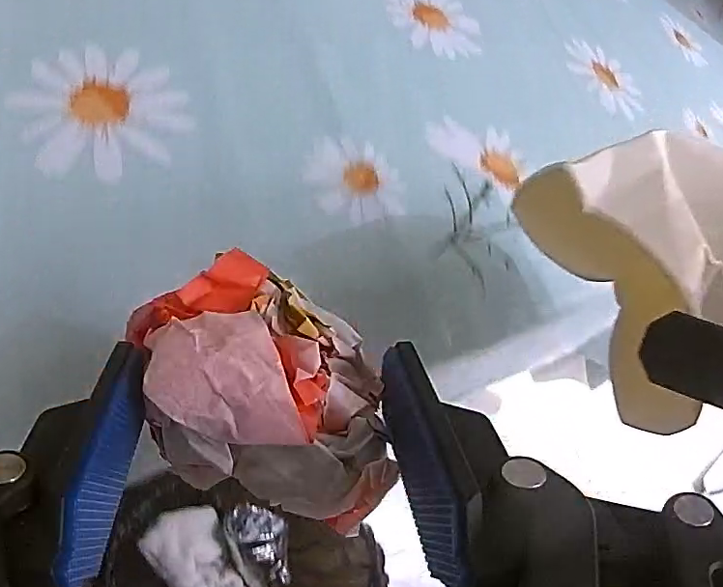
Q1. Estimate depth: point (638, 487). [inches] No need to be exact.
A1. 52in

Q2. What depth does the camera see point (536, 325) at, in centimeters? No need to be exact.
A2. 24cm

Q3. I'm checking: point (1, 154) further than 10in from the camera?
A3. nope

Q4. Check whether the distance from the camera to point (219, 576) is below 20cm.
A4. nope

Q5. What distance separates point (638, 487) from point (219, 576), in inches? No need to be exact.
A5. 46in

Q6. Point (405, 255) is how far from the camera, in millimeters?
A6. 224mm

